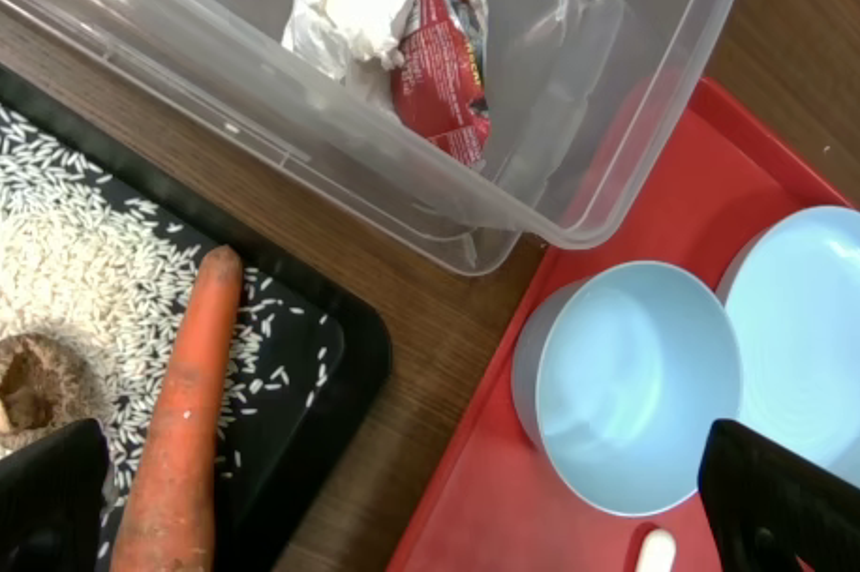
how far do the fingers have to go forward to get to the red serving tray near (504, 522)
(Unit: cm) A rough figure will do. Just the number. 14
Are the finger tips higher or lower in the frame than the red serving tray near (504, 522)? higher
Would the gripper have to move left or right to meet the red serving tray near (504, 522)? right
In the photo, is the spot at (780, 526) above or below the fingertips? below
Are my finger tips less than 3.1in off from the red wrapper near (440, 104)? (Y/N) N
